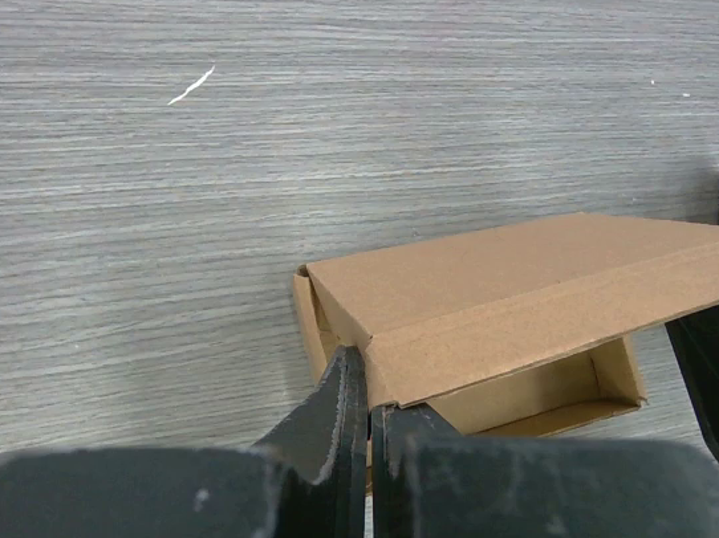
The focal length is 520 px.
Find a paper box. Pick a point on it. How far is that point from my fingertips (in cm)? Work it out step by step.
Where the fingertips would meet: pixel (367, 366), depth: about 14.9 cm
Paper box: pixel (500, 326), depth: about 11.7 cm
Forward = object depth - fingertip depth = 11.7 - 14.9 = -3.2 cm
Right of the fingertips: about 3.1 cm
Down from the fingertips: about -1.3 cm
Total distance = sqrt(forward^2 + right^2 + down^2) = sqrt((-3.2)^2 + 3.1^2 + (-1.3)^2) = 4.6 cm
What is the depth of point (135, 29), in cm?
21.6
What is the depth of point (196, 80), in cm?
21.9
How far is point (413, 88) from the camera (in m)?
0.243
